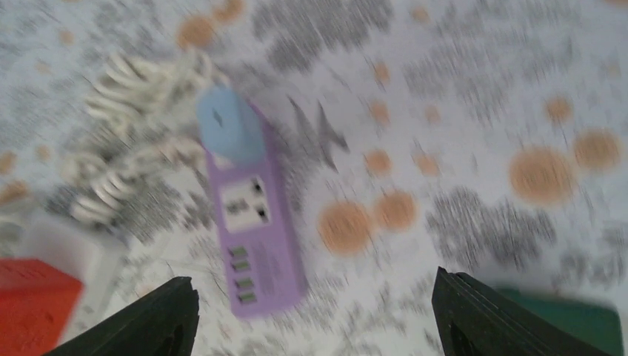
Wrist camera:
If the arm jogs its gripper a bit to the right in the camera image, does that move it away from or toward the red cube seen at (40, 292)? away from
Would it be false to say the red cube seen at (40, 292) is to the left of the purple power strip seen at (266, 283) from the camera's view? no
